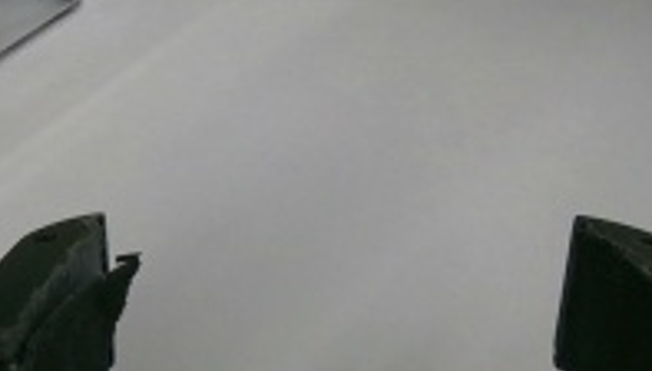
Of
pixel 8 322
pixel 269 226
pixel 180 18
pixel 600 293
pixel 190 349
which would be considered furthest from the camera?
pixel 180 18

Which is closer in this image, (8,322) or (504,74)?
(8,322)

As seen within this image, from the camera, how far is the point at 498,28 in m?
0.263

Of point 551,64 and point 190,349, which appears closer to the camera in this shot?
point 190,349

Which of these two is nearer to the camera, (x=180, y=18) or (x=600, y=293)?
(x=600, y=293)

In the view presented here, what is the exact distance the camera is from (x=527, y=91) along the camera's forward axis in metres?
0.245

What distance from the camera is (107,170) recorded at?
0.209 m

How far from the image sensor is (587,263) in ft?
0.322

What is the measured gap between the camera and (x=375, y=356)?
182mm

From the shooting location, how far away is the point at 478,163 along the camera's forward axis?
223 millimetres

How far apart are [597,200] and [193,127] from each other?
0.124m

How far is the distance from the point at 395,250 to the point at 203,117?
7.4 centimetres

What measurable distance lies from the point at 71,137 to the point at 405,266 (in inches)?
4.23

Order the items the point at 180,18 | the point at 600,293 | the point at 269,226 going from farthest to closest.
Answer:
1. the point at 180,18
2. the point at 269,226
3. the point at 600,293

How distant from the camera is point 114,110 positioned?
223 mm

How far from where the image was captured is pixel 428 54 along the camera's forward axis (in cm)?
25.2

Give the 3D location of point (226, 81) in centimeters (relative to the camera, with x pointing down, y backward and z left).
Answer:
(-3.4, -23.5, 3.3)

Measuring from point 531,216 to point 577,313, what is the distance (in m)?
0.115

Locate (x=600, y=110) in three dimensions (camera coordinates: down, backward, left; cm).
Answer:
(-2.4, -24.2, -8.9)

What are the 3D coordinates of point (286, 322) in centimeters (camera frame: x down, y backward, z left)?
(3.6, -18.5, 1.1)

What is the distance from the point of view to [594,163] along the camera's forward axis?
228 mm

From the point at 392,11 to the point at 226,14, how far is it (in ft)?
0.195

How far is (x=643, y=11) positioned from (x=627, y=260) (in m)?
0.214
